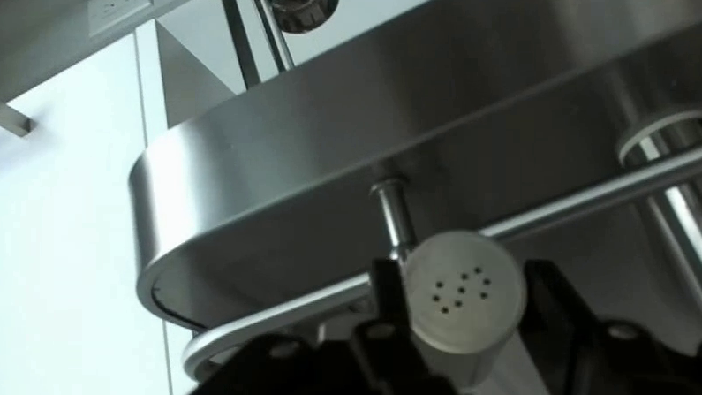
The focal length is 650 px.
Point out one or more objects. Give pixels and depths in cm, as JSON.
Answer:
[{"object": "silver salt shaker", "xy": [462, 289], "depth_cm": 16.5}]

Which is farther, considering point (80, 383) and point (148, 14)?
point (148, 14)

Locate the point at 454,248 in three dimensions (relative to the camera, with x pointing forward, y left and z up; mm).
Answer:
(166, -26, -13)

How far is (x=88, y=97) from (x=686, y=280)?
1.547 feet

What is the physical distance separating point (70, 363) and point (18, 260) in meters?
0.11

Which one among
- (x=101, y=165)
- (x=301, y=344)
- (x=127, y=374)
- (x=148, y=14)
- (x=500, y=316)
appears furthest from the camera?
(x=148, y=14)

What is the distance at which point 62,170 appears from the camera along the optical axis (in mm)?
517

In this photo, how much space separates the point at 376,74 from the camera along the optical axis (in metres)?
0.21

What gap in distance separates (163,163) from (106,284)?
0.24 m

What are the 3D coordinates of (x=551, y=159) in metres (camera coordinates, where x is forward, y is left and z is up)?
(0.232, -0.071, 0.013)

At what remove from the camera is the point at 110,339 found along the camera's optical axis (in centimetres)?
43.1

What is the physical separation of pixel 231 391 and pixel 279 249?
0.14m

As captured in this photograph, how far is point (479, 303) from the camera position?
6.35 inches

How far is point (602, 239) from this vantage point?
280 millimetres

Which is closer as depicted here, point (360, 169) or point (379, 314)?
point (379, 314)

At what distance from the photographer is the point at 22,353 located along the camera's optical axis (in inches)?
18.10

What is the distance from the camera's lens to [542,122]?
210mm

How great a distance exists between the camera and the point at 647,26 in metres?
0.19
